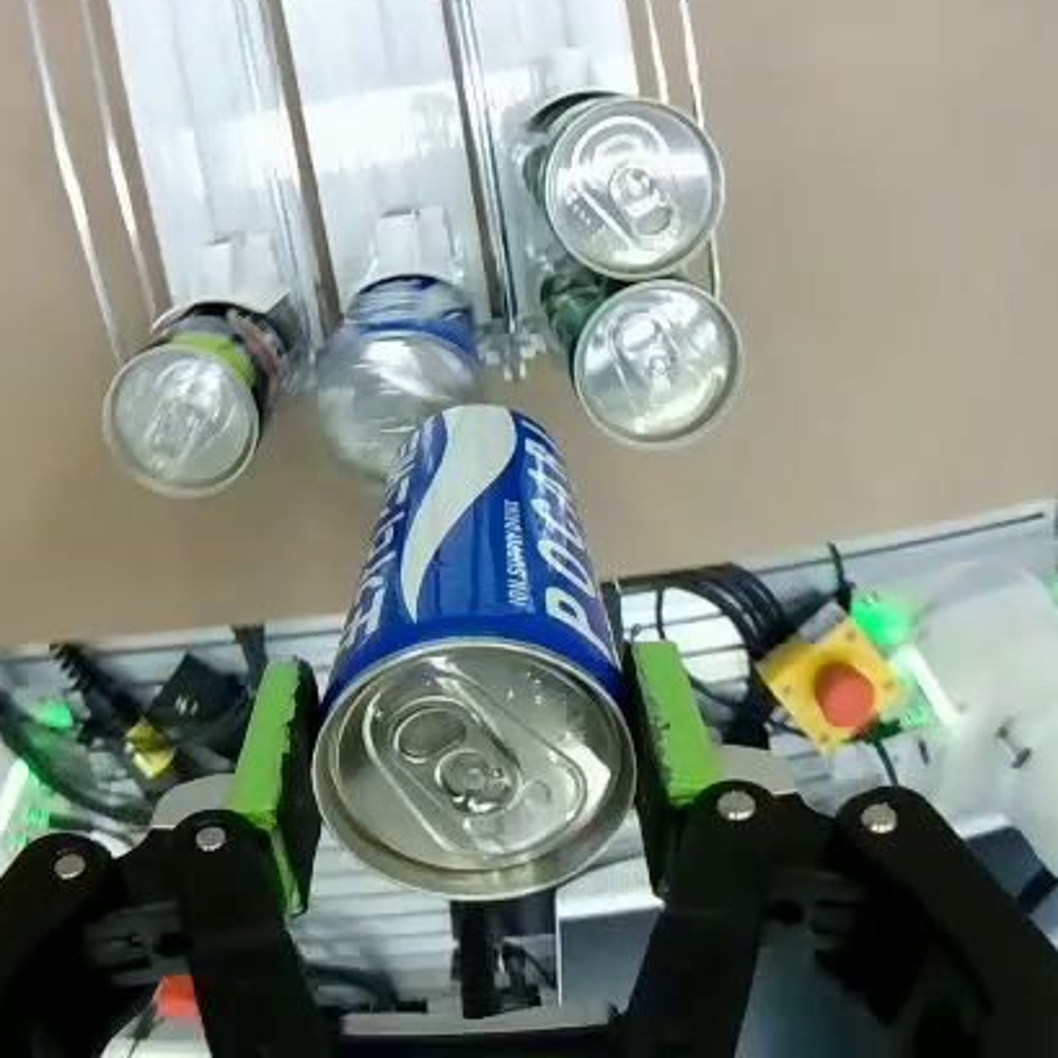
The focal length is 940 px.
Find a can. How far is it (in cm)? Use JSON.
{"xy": [472, 748], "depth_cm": 13.2}
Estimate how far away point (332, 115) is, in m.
0.374
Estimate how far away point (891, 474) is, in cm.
43.3
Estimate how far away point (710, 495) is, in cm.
44.0
